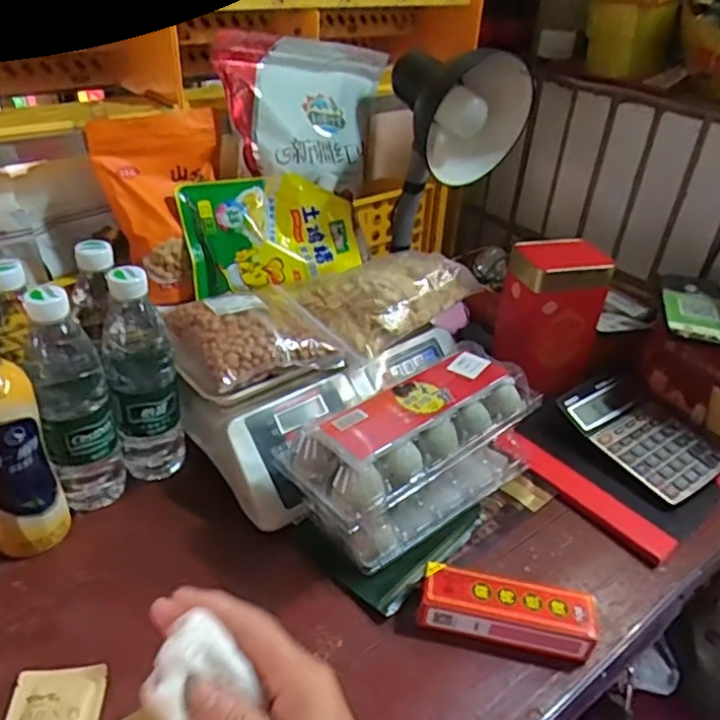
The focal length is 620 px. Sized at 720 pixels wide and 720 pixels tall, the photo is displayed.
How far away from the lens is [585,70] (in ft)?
2.83

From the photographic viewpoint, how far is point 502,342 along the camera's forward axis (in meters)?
0.69

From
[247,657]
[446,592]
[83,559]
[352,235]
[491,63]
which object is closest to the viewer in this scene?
[247,657]

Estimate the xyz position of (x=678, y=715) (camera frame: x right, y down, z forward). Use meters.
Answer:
(0.392, 0.437, 0.759)

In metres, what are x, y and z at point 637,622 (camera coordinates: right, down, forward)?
(0.224, 0.212, 0.499)

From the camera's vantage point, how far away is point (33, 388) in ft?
1.58

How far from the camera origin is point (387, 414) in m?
0.51

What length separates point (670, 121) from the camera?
731 mm

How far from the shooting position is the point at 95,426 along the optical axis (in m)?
0.53

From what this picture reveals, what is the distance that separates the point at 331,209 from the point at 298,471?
332 millimetres

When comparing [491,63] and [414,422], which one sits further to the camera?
[491,63]

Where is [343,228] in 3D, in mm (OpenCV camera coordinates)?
(-19, -152, 712)

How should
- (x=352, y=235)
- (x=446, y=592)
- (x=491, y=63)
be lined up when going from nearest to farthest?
(x=446, y=592)
(x=491, y=63)
(x=352, y=235)

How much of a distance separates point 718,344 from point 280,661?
49.0cm

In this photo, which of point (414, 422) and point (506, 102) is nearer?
point (414, 422)

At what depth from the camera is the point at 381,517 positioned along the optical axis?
51.4cm

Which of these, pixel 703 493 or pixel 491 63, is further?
pixel 491 63

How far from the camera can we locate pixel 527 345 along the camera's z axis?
0.67m

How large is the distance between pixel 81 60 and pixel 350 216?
365 mm

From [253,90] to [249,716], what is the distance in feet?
1.96

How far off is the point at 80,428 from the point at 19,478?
6.0 centimetres

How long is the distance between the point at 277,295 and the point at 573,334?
1.036ft

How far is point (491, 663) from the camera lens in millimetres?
476
